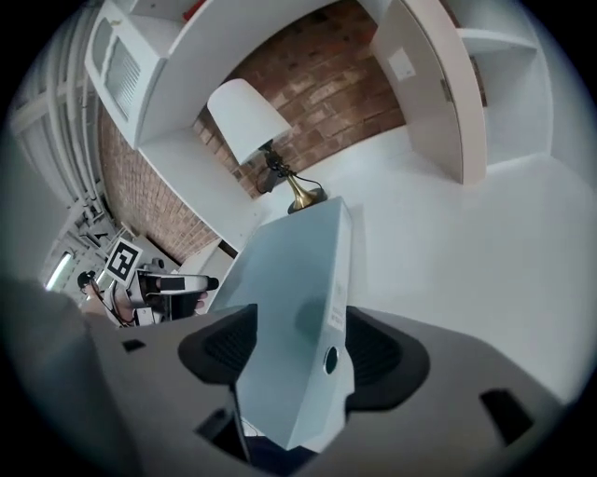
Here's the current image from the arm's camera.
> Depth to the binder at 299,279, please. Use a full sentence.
The camera is separated from the binder at 299,279 by 6.8 in.
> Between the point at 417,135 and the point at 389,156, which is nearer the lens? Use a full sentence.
Measured from the camera, the closer of the point at 389,156 and the point at 417,135 is the point at 417,135.
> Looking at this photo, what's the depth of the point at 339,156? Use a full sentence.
The point at 339,156 has a depth from the camera of 15.9 in.
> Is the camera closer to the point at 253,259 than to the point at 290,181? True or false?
True.
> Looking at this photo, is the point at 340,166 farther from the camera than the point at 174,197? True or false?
False.
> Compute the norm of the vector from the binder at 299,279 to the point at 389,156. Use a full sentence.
As the crow flies, the binder at 299,279 to the point at 389,156 is 17.7 in.
